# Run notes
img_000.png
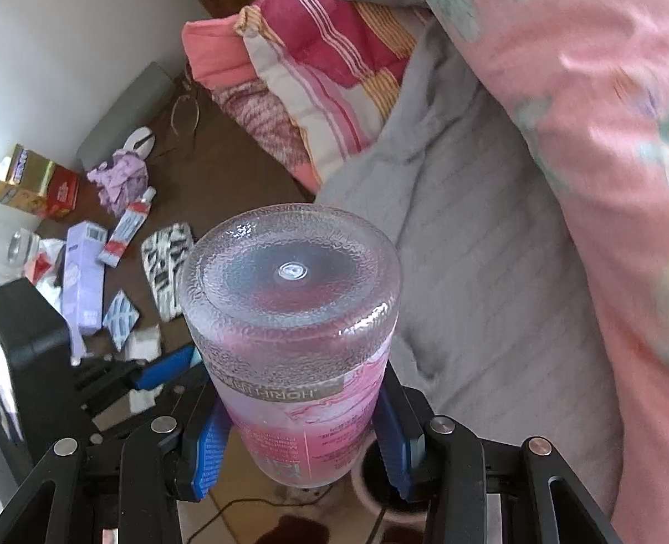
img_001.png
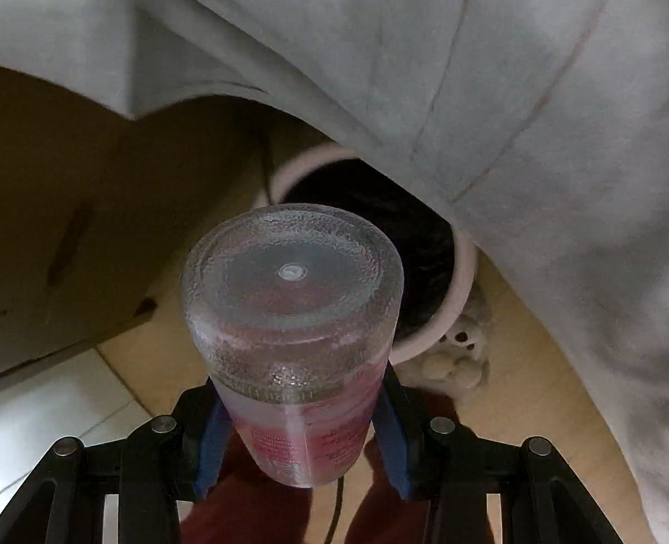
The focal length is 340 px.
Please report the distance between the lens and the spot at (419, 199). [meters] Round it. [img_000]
0.23

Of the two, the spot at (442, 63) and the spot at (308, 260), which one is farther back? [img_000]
spot at (442, 63)

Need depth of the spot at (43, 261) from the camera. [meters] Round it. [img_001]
0.20

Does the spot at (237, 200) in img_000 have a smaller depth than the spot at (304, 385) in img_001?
No.

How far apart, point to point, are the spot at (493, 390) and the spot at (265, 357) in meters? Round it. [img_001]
0.49

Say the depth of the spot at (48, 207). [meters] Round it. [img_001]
0.17

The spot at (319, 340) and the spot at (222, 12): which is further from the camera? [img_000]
spot at (222, 12)

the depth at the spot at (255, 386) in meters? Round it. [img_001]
0.07

